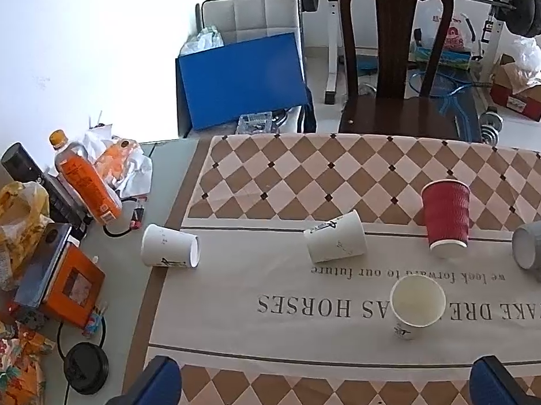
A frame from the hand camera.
(1) Give me the longest visible dimension of the small white cup @ 341,237.
Solution: 3.5 inches
(2) check: width of the small white cup @ 341,237 < 1.5 inches? True or false?
Solution: false
(3) Please tell me how long the red ribbed paper cup @ 447,199 is.
Solution: 5.2 inches
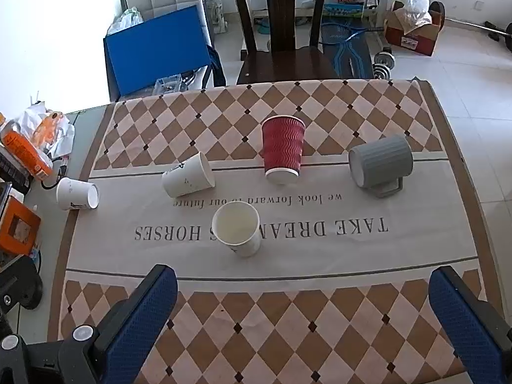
(4) Give me the longest visible dimension of the red cup @ 283,132.
Solution: 5.2 inches
(5) check: width of the red cup @ 283,132 < 7 inches? True or false?
Solution: true
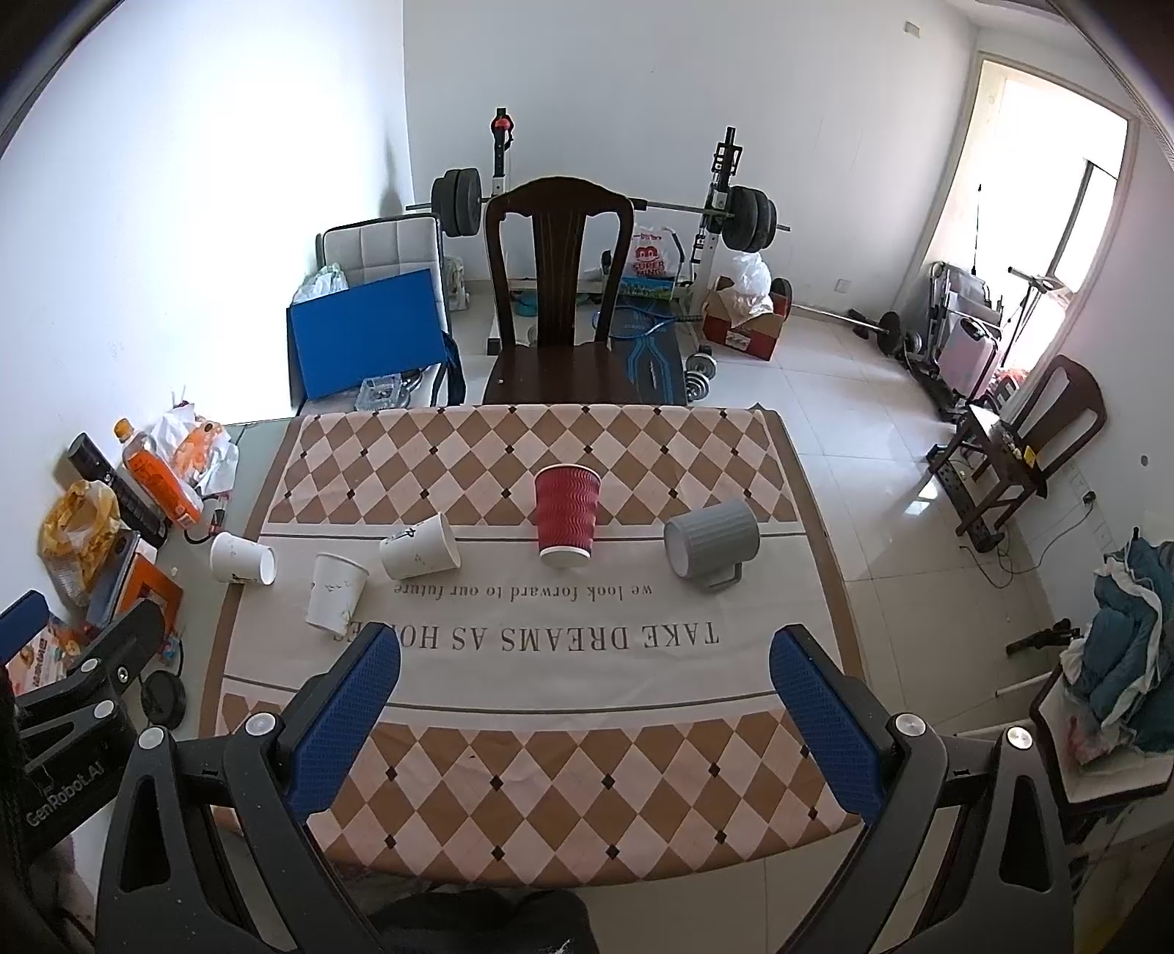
(6) check: width of the grey mug @ 706,544 < 2 inches? True or false?
Solution: false
